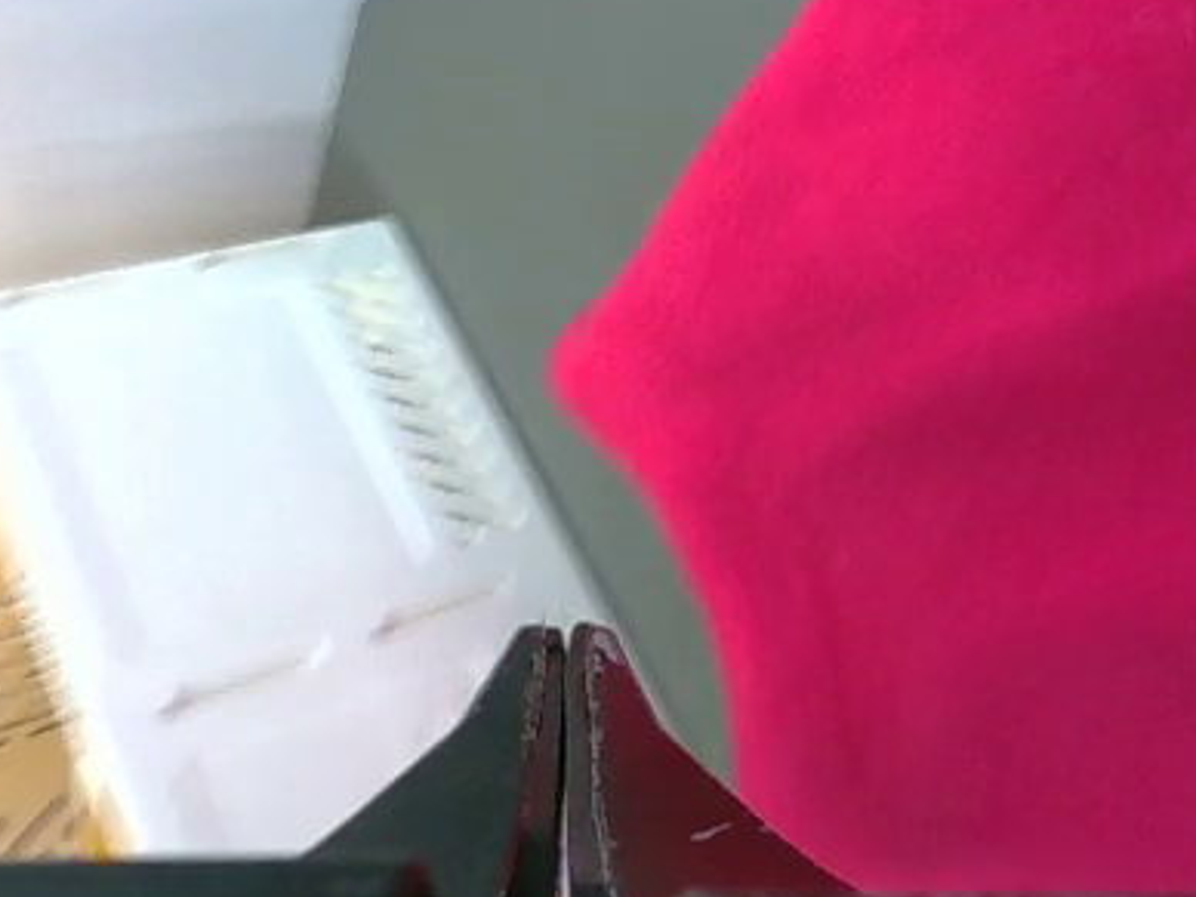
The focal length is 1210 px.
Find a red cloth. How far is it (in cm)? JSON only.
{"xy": [1052, 371], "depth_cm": 11.9}
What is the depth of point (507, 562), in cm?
21.7
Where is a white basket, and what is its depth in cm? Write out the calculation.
Position in the image: (278, 534)
Edge pixels: (36, 609), (506, 432)
Size in the image = sqrt((506 - 36)^2 + (609 - 432)^2) = 502 px
Physical size ≈ 8.8 cm
Depth = focal length * physical size / size in the image = 1210 * 8.8 / 502 = 21.2 cm
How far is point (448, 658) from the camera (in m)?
0.204
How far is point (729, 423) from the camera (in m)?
0.158
